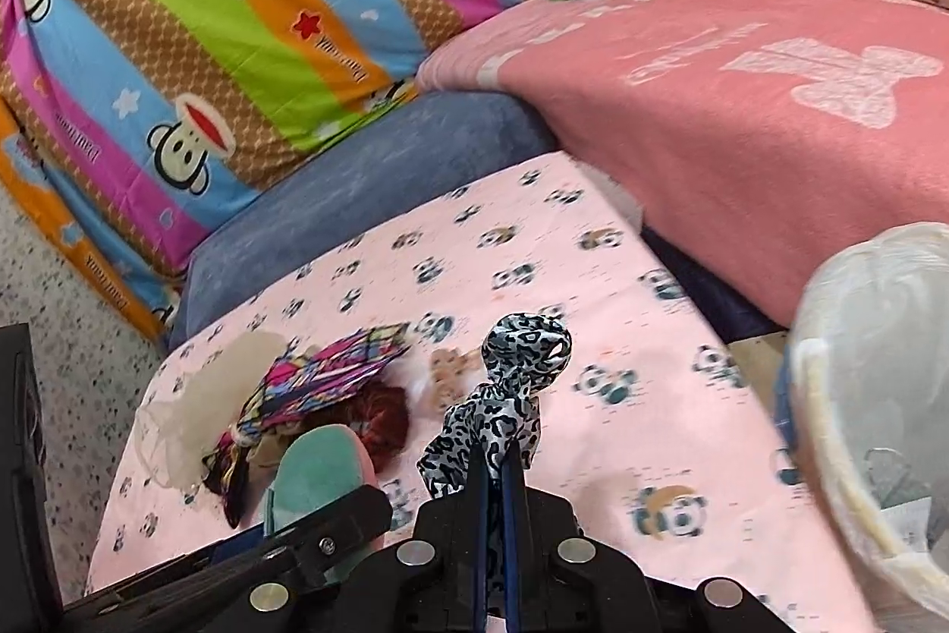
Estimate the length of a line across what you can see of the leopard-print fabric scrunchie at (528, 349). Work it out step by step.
Physical span ≈ 2.3 cm
Opposite edges: (470, 394), (539, 432)
Span in pixels = sqrt((539 - 470)^2 + (432 - 394)^2) = 79 px
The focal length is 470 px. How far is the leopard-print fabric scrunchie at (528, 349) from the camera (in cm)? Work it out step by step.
Depth = focal length * physical span / span in pixels = 470 * 2.3 / 79 = 13.7 cm
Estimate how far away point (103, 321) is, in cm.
69.6
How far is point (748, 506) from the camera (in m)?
0.191
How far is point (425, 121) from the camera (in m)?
0.837
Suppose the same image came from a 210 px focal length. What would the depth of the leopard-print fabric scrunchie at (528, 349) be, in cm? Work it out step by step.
Depth = focal length * physical span / span in pixels = 210 * 2.3 / 79 = 6.1 cm
